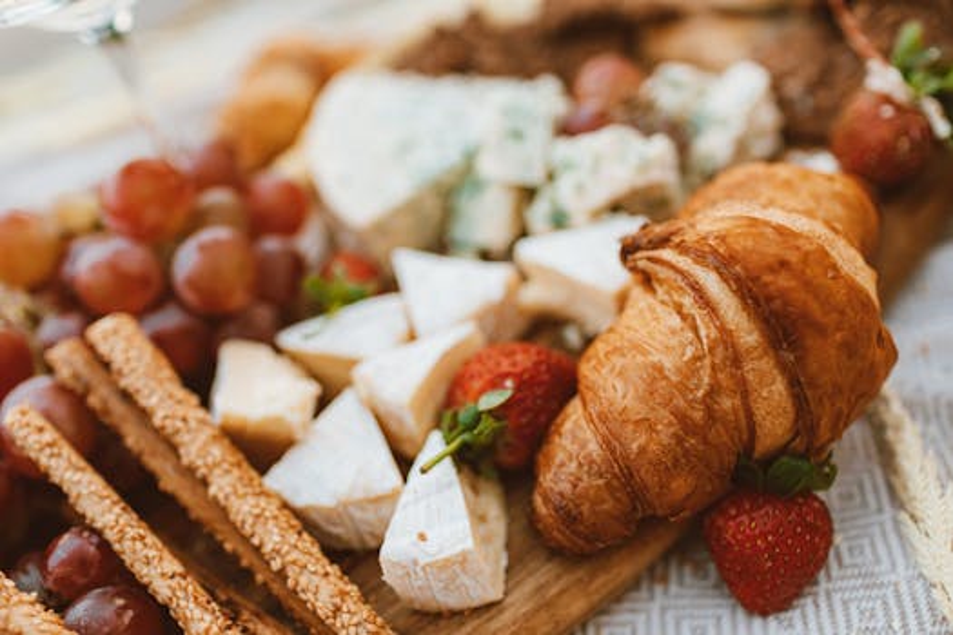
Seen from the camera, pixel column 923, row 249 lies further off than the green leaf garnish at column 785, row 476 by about 8.2 centimeters.
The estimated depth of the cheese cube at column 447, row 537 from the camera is 31.6 centimeters.
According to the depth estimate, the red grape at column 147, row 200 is 38.5 centimeters from the camera.
